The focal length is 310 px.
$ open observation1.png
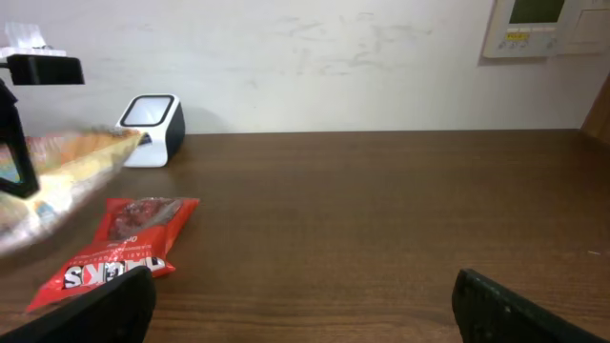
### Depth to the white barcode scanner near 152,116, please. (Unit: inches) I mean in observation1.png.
20.1 inches

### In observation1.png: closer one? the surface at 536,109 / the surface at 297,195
the surface at 297,195

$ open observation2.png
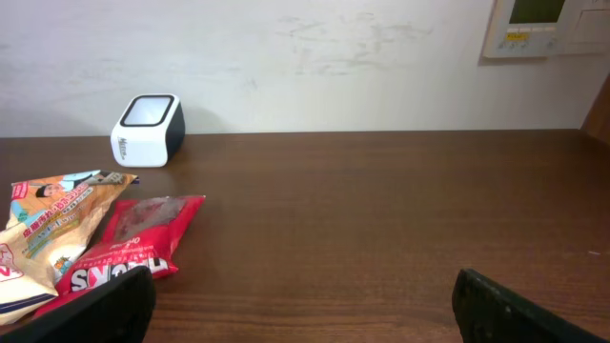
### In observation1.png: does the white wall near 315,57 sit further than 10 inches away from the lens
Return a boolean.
true

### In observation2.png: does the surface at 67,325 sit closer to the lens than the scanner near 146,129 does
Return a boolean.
true

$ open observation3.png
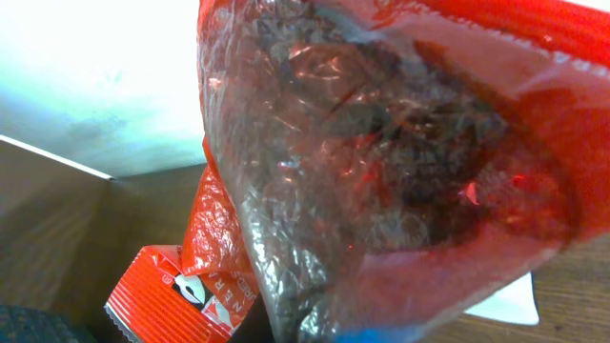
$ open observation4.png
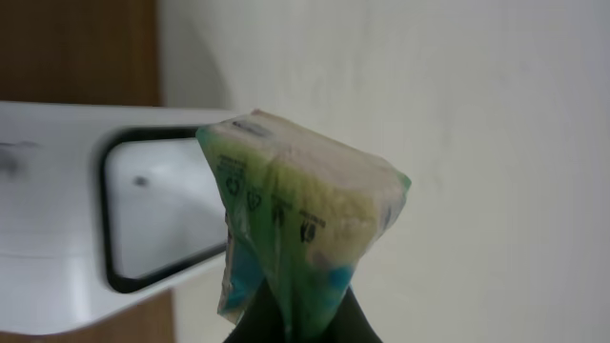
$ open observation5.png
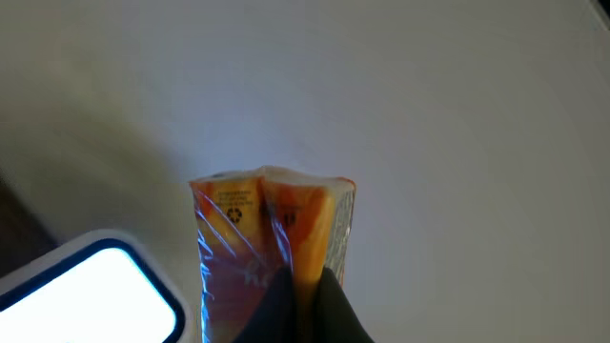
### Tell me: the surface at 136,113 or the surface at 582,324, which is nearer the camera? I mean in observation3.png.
the surface at 582,324

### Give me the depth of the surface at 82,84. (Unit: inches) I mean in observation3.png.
13.4 inches

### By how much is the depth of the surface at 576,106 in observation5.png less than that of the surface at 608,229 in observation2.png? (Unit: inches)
7.7 inches

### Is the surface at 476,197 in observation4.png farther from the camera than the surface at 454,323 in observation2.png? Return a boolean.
false

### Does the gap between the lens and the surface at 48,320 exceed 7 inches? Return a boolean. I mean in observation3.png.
true

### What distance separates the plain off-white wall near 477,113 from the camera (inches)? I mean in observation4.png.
7.4 inches

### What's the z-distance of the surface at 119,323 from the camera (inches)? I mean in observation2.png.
3.1 inches

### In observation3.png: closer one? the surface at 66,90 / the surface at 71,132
the surface at 66,90

